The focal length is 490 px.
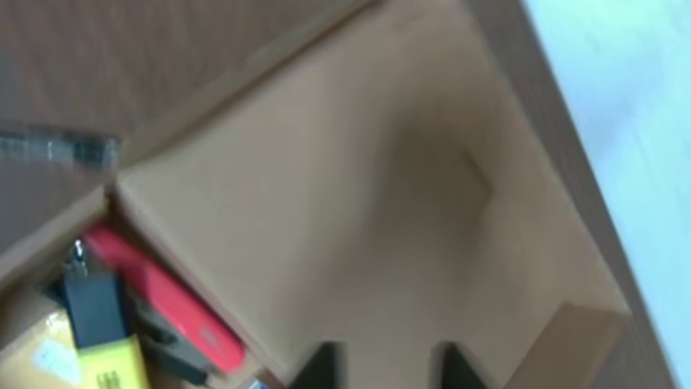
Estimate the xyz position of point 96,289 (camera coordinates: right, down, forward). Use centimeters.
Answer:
(-10.7, 4.1, 22.0)

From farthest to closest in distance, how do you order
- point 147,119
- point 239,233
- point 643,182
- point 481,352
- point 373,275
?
point 643,182
point 147,119
point 481,352
point 373,275
point 239,233

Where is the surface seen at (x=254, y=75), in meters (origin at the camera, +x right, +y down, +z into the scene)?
(-0.034, -0.045, 0.190)

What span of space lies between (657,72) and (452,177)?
214 mm

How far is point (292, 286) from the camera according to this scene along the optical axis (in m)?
0.197

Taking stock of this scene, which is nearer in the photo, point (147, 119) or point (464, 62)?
point (464, 62)

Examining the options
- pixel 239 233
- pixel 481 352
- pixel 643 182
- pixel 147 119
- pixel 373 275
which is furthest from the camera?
pixel 643 182

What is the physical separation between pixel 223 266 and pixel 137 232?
0.081 meters

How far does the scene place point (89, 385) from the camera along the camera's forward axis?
223 mm

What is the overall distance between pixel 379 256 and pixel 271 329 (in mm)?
55

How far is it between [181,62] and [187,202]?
125 mm

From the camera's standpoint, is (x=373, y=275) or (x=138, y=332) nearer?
(x=373, y=275)

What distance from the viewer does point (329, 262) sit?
0.204 metres

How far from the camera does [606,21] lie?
1.124 ft

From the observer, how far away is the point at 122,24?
263 mm

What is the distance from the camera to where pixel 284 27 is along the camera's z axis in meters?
0.301

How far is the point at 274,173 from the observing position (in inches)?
7.68

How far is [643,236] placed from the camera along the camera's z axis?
414 millimetres

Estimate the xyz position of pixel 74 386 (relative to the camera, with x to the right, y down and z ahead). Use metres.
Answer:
(-0.124, 0.089, 0.233)

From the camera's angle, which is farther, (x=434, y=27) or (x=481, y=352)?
(x=481, y=352)

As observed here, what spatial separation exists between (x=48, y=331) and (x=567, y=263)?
0.248 metres

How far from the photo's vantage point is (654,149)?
364 millimetres

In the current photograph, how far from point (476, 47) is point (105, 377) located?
0.705 feet
